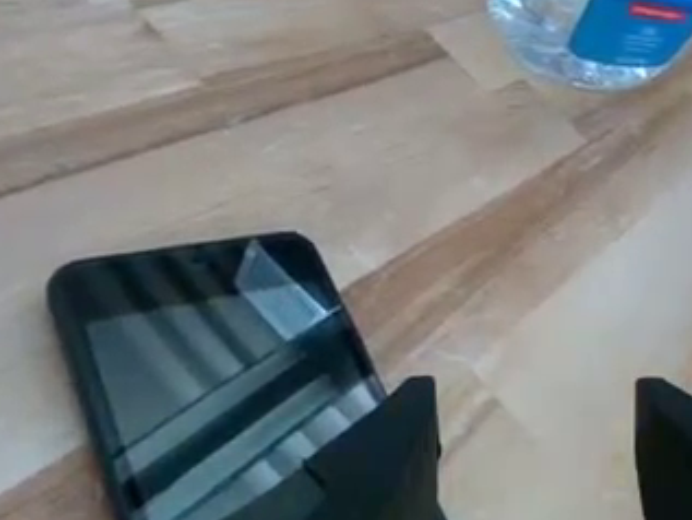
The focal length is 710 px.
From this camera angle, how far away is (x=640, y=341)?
0.260 m

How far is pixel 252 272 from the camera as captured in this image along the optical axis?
21.7 centimetres

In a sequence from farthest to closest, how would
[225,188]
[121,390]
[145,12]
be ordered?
[145,12], [225,188], [121,390]

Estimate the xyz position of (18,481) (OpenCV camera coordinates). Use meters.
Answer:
(-0.070, 0.049, 0.167)

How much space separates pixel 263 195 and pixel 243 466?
94 millimetres

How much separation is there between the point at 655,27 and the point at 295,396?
0.263m

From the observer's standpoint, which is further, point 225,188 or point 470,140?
point 470,140

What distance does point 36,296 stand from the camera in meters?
0.194

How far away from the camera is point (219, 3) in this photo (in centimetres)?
29.2

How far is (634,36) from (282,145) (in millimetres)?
191

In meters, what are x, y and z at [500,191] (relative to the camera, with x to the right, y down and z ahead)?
(0.063, -0.028, 0.284)

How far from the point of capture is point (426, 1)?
35.0 cm

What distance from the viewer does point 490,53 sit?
0.344 meters

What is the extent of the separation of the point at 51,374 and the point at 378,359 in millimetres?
86

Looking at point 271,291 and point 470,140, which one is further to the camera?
point 470,140

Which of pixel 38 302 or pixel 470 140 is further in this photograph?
pixel 470 140

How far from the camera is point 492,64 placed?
0.338 meters

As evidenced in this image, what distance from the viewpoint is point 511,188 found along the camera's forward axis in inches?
11.31

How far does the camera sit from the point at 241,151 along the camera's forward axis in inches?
9.77

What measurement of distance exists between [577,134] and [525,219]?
0.259 ft

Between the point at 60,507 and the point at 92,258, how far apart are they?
65 millimetres

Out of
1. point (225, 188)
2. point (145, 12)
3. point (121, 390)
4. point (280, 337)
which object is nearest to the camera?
point (121, 390)

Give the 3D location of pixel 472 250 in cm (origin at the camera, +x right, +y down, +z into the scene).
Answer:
(4.7, -0.4, 25.8)
